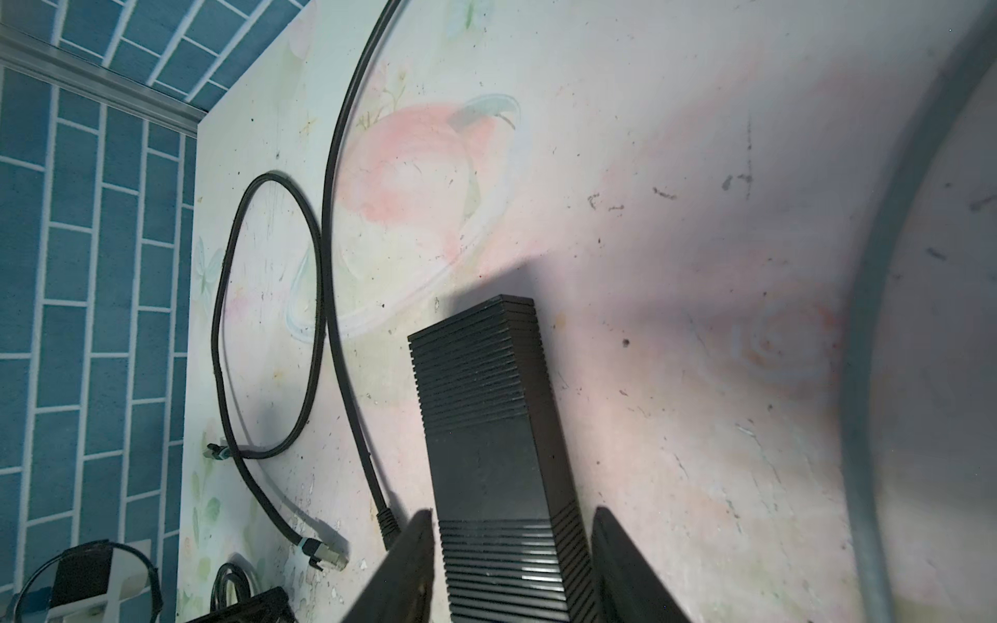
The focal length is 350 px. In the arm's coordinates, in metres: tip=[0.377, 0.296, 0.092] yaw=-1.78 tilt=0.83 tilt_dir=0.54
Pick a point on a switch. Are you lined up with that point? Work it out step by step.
Switch: pixel (486, 431)
Where the gripper would land, going straight down: (604, 463)
Gap right in the picture ≈ -0.043 m
Gap up in the picture ≈ 0.012 m
Picture right, in the arm's axes = (cos(yaw), sin(yaw)) = (cos(-1.78), sin(-1.78)) = (-0.208, -0.978)
Picture up, in the arm's axes = (-sin(yaw), cos(yaw)) = (0.978, -0.208)
Move = gap right * picture right + gap up * picture up = -0.043 * (-0.208, -0.978) + 0.012 * (0.978, -0.208) = (0.021, 0.040) m
New position = tip + move = (0.377, 0.296) + (0.021, 0.040) = (0.398, 0.336) m
Length of the move = sqrt(0.021^2 + 0.040^2) = 0.045 m
Lined up (within 0.02 m)? 0.045 >= 0.02, so no
